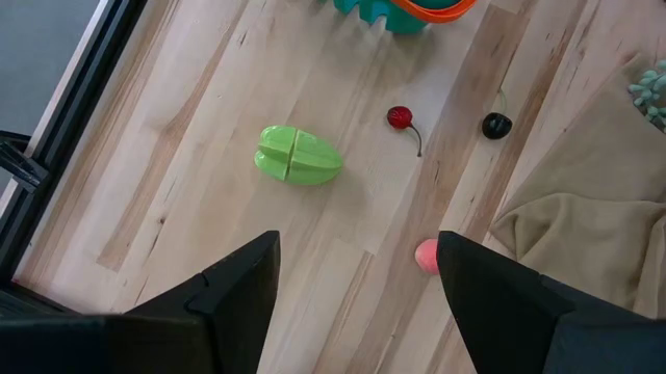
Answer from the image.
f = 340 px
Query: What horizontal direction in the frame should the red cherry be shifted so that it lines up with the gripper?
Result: left
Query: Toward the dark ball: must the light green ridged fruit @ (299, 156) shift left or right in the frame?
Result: right
